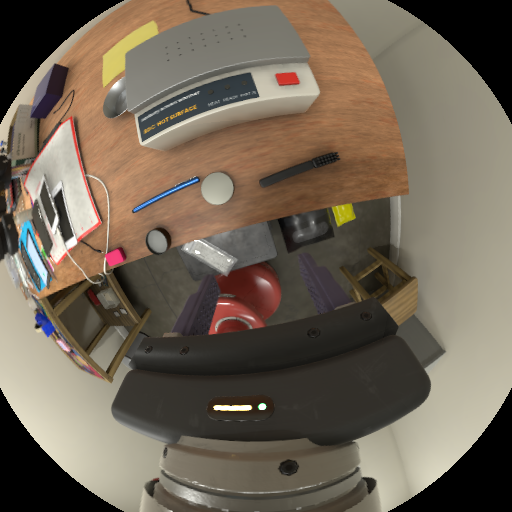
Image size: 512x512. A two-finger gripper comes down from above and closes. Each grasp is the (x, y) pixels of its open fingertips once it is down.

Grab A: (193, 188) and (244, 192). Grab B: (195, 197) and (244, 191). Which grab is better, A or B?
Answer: B

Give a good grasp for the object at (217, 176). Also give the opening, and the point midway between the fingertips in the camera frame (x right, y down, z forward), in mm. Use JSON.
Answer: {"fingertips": [[215, 164], [221, 212]], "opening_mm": 65, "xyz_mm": [-48, -87, 208]}

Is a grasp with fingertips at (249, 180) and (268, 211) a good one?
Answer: No

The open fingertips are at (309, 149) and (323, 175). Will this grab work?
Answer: Yes

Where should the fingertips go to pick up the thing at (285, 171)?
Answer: [[306, 143], [319, 184]]

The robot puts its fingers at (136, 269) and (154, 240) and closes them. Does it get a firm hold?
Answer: No

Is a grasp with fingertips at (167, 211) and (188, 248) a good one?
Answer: No

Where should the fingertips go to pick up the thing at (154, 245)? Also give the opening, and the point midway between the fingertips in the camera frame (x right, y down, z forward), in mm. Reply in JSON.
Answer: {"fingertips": [[149, 223], [170, 257]], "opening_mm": 62, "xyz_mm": [-146, -24, 234]}

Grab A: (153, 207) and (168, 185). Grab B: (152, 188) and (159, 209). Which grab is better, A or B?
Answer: B

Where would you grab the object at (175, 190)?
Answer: [[157, 182], [164, 210]]

